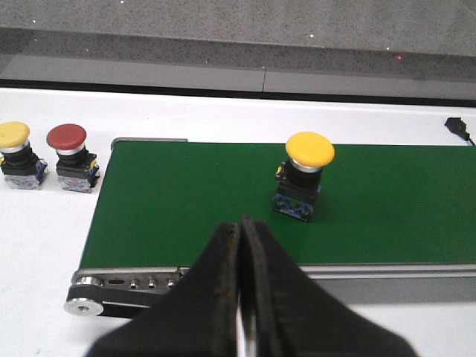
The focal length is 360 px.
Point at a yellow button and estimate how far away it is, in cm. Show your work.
Pixel: (309, 149)
Endpoints: (286, 149), (334, 149)
Apparent size = 334 - 286 = 48 px
True size ≈ 3.8 cm
Depth = focal length * true size / apparent size = 360 * 3.8 / 48 = 28.5 cm
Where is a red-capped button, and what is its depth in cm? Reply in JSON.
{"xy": [67, 137], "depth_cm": 38.0}
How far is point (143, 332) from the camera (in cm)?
6.1
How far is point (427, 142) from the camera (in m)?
0.531
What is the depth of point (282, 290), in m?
0.075
